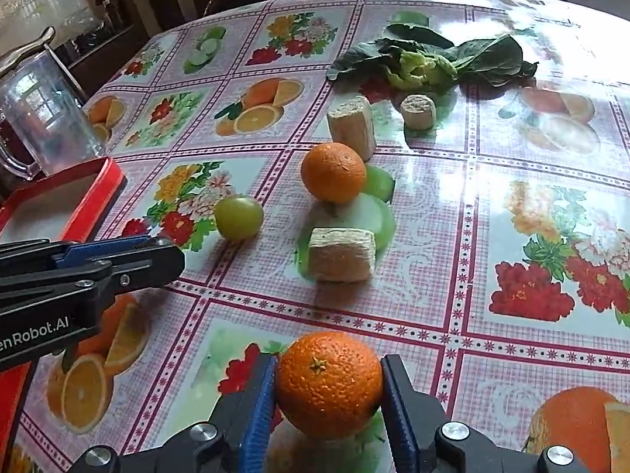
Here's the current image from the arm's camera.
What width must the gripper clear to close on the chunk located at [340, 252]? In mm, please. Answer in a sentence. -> The chunk located at [340, 252] is approximately 29 mm in width.
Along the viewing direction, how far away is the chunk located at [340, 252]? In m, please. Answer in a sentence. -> The chunk located at [340, 252] appears at a camera distance of 0.153 m.
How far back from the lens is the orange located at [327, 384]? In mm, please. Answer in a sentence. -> The orange located at [327, 384] sits 101 mm from the camera.
